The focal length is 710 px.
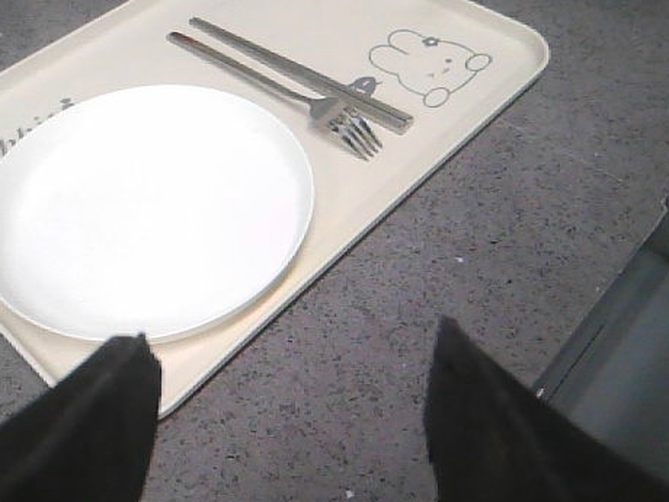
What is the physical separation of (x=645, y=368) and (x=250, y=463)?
3.526 feet

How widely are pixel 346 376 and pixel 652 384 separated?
1.03 m

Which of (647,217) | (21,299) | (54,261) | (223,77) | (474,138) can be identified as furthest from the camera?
(223,77)

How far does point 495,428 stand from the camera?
3.81 inches

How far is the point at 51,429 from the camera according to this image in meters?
0.08

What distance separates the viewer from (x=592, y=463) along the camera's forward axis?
83 mm

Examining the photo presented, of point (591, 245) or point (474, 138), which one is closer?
point (591, 245)

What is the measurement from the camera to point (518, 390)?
10.0cm

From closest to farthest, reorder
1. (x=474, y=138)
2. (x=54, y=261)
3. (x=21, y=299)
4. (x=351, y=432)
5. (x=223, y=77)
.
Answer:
(x=351, y=432), (x=21, y=299), (x=54, y=261), (x=474, y=138), (x=223, y=77)

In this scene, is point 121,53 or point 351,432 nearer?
point 351,432

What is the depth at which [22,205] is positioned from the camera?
15.53 inches

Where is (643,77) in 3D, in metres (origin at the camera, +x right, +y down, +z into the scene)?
(0.199, -0.112, 0.473)

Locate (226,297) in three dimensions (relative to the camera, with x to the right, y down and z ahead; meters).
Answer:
(-0.055, 0.024, 0.361)

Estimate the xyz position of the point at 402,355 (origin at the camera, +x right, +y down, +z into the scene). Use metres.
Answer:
(0.032, 0.051, 0.350)

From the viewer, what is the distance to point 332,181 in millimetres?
416

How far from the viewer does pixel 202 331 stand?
348mm

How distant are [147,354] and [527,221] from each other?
318 mm

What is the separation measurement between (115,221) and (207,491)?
160 mm

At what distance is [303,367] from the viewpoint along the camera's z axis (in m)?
0.34

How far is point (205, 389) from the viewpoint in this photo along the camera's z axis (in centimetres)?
33.8

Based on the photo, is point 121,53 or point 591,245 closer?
point 591,245

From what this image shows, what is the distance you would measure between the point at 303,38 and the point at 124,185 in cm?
17.6

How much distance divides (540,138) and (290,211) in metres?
0.16
